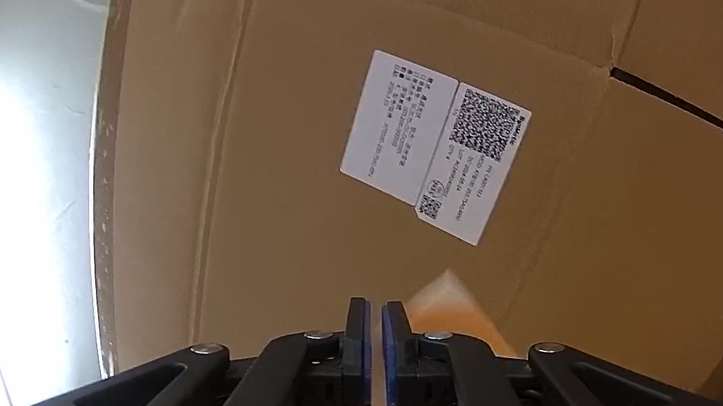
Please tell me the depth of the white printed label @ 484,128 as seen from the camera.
approx. 0.264 m
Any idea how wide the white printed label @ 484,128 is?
approx. 0.041 m
